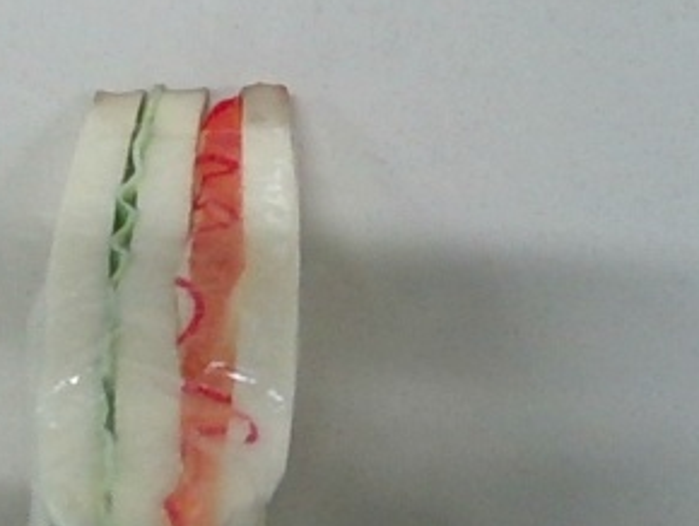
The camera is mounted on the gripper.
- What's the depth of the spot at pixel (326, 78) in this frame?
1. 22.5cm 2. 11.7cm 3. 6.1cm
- 1.
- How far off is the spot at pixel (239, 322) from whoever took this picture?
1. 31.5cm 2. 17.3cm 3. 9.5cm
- 2.
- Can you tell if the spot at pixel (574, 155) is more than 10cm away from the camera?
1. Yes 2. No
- 1.
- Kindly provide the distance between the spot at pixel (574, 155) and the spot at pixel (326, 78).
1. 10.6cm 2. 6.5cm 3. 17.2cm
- 2.
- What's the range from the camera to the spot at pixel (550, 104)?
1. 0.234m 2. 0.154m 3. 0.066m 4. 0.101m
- 1.
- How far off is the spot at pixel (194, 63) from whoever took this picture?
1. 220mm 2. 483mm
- 1.
